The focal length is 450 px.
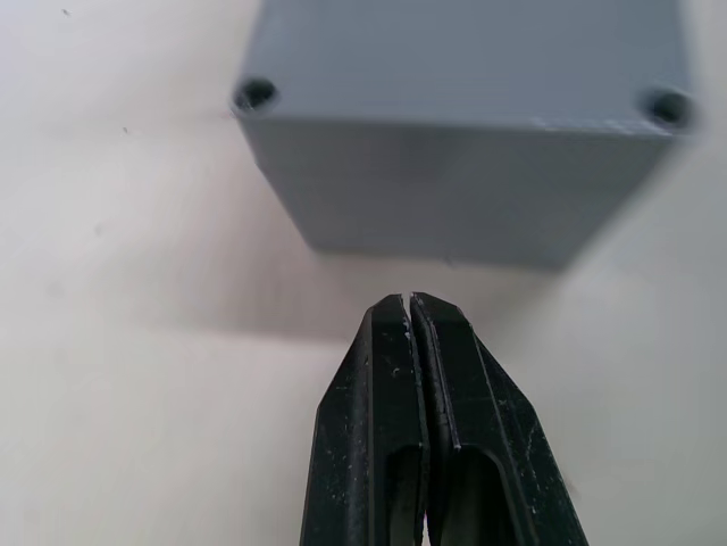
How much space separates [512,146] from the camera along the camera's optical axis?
7.1 cm

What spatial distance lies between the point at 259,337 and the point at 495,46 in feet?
0.279

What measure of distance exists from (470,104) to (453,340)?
0.037 metres

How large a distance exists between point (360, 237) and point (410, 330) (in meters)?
0.040

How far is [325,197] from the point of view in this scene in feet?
0.310

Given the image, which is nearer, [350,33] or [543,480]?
[543,480]

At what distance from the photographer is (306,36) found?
0.261ft

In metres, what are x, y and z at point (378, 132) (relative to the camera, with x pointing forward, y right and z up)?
(0.072, 0.002, 0.023)

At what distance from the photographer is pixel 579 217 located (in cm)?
8.8

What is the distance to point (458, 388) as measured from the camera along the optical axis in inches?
2.49

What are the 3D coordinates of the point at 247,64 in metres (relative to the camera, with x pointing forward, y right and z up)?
(0.079, -0.021, 0.037)

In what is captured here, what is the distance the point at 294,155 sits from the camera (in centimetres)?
8.2

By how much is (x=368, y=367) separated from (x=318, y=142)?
0.128 feet

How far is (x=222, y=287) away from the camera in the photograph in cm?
12.2

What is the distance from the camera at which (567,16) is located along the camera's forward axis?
75mm

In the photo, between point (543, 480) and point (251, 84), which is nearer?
point (543, 480)

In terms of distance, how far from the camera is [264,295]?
0.395 ft

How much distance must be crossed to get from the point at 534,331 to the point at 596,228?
1.22 inches

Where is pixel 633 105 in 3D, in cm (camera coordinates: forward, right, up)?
(6.7, 4.1, 2.5)
